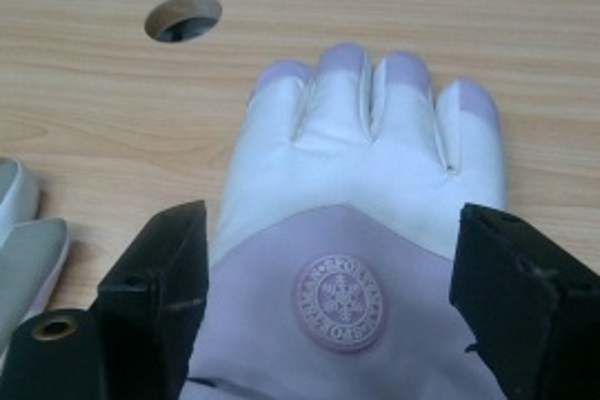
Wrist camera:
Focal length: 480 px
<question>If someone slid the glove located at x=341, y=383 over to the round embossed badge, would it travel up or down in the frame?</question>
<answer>up</answer>
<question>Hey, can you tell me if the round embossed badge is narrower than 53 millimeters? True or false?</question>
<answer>true</answer>
